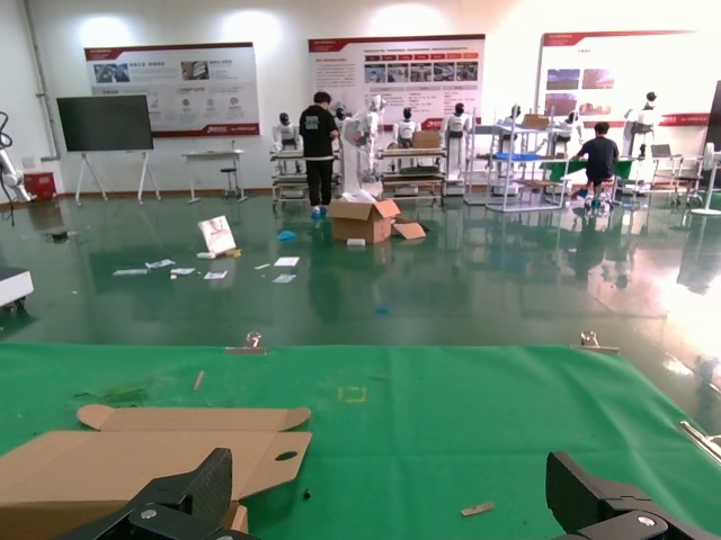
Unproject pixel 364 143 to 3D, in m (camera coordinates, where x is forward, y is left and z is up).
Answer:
(5.137, -0.017, 1.507)

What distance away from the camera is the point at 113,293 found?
10.594ft

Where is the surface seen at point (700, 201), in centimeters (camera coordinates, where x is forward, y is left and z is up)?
(653.1, -504.7, 106.2)

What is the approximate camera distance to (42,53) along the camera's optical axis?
6295 millimetres

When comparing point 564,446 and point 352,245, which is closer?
point 564,446

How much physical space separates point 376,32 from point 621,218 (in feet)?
14.440

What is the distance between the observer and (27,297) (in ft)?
10.124

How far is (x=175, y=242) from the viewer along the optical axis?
4.570 metres

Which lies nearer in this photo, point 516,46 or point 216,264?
point 216,264

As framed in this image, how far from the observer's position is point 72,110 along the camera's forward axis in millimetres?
6413

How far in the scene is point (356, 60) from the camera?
6649 mm

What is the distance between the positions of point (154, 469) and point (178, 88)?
732.6 centimetres

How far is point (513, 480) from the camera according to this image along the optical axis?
1.520 feet

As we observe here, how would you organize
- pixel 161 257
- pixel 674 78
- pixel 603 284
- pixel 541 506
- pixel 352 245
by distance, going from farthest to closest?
pixel 674 78
pixel 352 245
pixel 161 257
pixel 603 284
pixel 541 506

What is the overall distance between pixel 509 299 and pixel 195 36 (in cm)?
601.1

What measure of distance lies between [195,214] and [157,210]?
68.9cm

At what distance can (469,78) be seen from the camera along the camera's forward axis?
21.965 ft

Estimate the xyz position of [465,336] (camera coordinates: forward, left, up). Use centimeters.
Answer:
(268.8, -62.6, -39.1)

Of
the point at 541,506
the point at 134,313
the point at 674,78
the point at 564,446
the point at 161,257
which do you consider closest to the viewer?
the point at 541,506

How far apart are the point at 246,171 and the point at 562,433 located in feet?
23.675

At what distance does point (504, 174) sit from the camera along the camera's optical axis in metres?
6.658

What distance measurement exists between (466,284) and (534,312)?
0.627 m

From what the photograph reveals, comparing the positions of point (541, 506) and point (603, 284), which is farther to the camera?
point (603, 284)
